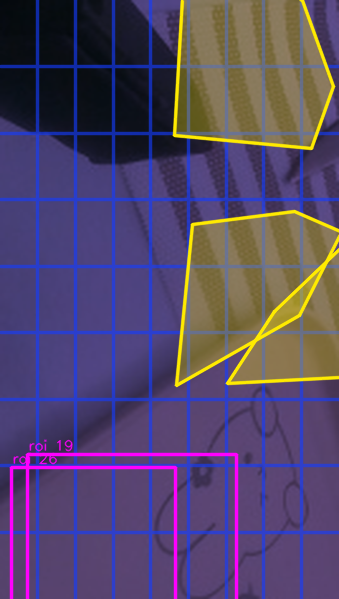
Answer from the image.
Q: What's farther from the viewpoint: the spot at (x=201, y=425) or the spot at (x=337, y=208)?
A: The spot at (x=337, y=208)
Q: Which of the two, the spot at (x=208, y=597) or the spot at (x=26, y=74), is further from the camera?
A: The spot at (x=208, y=597)
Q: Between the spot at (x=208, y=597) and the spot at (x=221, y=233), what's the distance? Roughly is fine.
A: 14 cm
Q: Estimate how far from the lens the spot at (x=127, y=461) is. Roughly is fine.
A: 18 cm
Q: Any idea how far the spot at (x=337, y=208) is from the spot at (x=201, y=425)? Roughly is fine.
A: 12 cm
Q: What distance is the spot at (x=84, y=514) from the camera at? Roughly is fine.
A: 17 cm
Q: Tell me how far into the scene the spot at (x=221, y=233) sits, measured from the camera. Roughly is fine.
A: 21 cm
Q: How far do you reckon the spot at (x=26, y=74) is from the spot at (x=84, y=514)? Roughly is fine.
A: 14 cm
